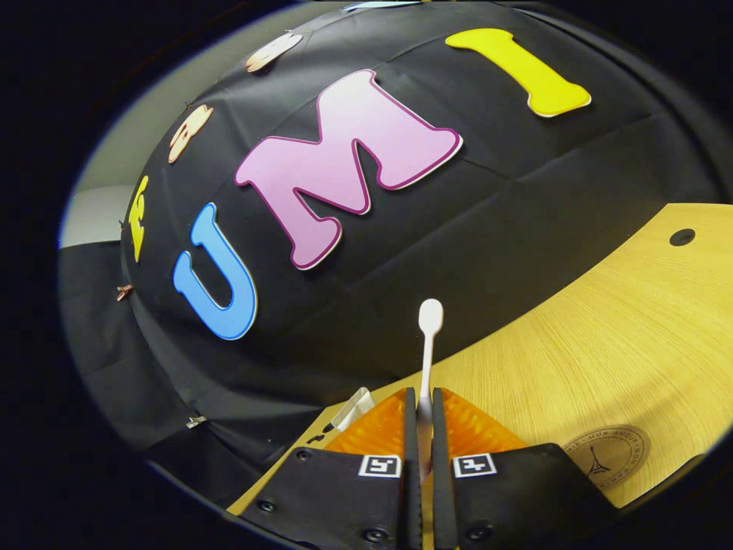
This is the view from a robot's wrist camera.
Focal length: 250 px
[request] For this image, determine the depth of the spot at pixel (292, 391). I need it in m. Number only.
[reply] 0.58
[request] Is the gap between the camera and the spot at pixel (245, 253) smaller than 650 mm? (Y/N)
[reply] Y
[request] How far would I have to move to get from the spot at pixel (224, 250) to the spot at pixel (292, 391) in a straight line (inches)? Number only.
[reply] 17
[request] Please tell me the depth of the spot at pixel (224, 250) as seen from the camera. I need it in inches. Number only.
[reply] 19
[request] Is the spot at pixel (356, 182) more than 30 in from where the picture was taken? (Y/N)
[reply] N
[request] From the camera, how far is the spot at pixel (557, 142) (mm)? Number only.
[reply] 254
